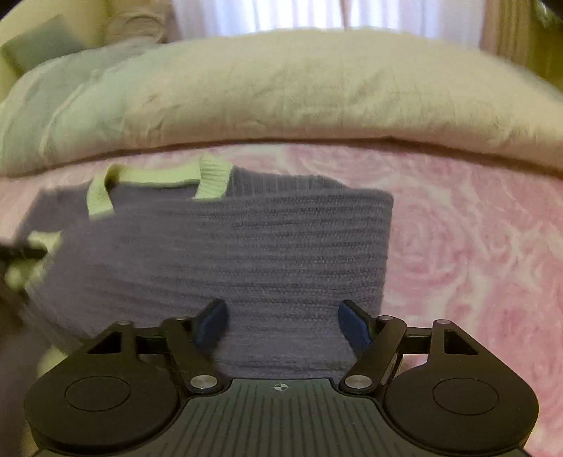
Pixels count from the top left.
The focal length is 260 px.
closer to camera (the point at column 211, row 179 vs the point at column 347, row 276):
point at column 347, row 276
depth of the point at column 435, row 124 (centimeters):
25.3
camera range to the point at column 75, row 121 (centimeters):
32.6
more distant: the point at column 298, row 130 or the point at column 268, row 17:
point at column 268, row 17
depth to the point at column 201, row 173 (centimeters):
27.3
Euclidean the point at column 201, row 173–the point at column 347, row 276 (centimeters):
19.5
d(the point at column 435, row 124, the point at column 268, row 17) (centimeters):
133.5
